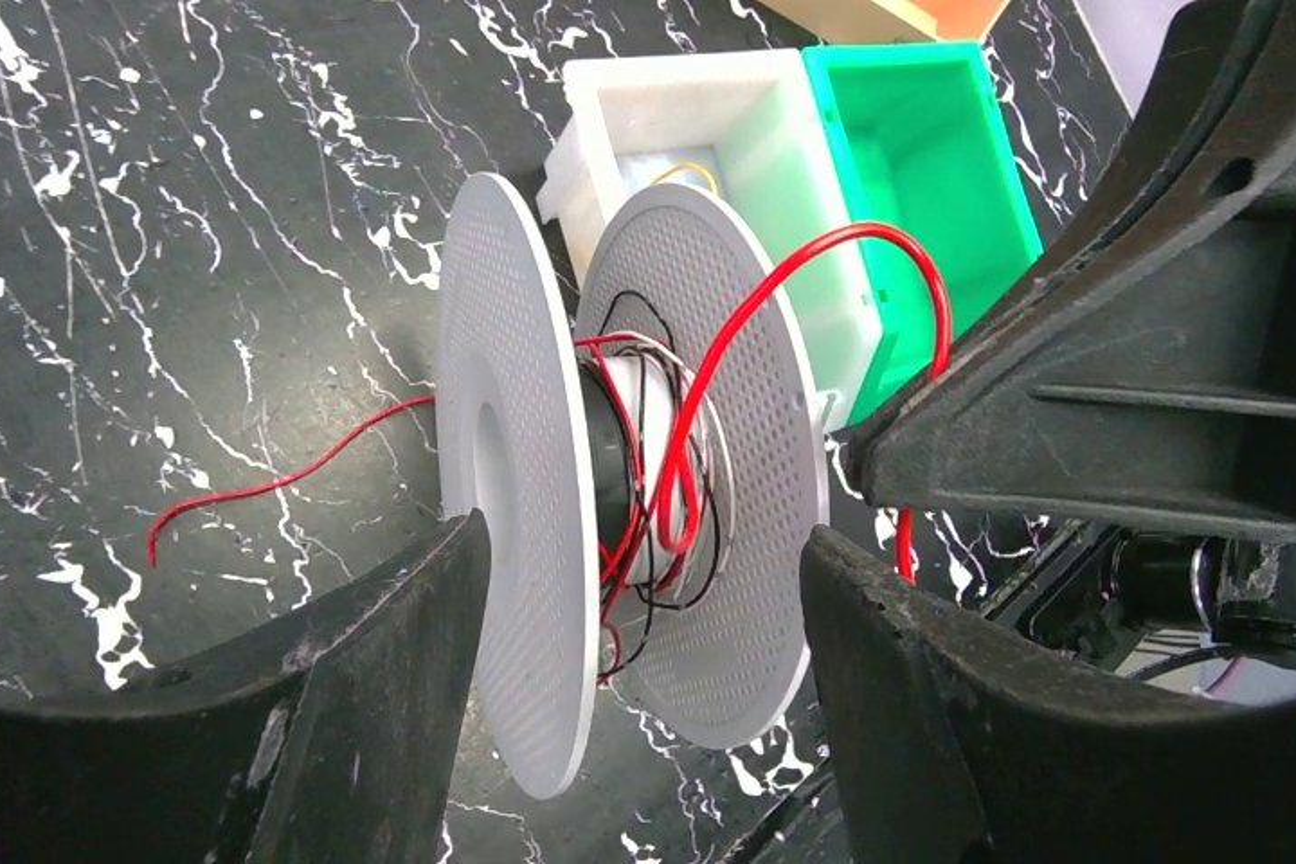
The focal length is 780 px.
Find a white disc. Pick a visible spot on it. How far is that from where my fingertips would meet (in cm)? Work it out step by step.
Where the fingertips would meet: pixel (637, 532), depth ~ 14.9 cm
White disc: pixel (513, 440), depth ~ 21.3 cm
Ahead = object depth - fingertip depth = 21.3 - 14.9 = 6.4 cm
Right of the fingertips ~ -3.5 cm
Down from the fingertips ~ -1.8 cm
Straight-line distance = sqrt(ahead**2 + right**2 + down**2) = sqrt(6.4**2 + (-3.5)**2 + (-1.8)**2) = 7.5 cm
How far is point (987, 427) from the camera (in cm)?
14.6
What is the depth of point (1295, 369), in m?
0.141
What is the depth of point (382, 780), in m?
0.092
